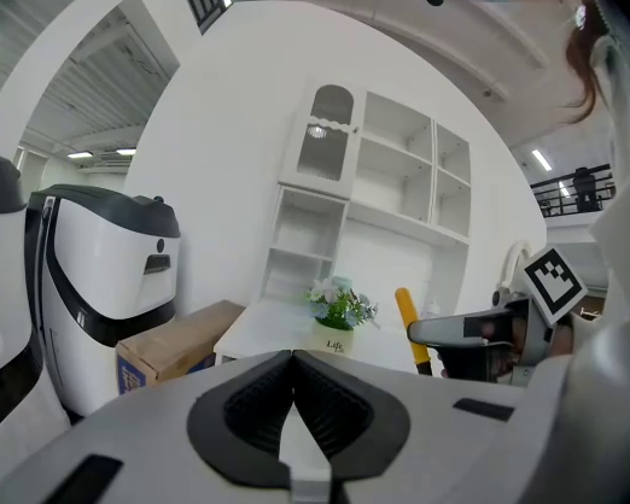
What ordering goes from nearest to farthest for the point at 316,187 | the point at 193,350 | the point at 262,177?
the point at 193,350 < the point at 316,187 < the point at 262,177

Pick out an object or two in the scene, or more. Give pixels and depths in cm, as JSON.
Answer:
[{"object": "screwdriver", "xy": [404, 316], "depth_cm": 20.2}]

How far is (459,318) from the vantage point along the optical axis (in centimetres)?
15.0

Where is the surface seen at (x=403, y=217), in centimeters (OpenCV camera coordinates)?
(39.0, -15.3, 77.0)

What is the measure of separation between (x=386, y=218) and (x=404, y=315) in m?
0.711

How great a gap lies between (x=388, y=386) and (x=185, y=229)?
1116mm

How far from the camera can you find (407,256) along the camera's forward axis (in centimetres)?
101.1

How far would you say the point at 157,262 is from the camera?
0.530 m

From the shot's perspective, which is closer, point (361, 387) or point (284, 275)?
point (361, 387)

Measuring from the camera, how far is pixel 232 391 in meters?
0.055

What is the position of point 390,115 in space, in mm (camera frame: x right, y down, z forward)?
(437, -767, 874)

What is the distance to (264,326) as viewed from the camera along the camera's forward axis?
508 millimetres

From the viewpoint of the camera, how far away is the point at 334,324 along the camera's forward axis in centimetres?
42.1

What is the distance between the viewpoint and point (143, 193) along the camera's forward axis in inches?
32.96

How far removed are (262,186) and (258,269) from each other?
0.486m

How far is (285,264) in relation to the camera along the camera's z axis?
935 millimetres

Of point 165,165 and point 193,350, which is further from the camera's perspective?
point 165,165

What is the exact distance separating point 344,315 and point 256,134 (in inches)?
41.57
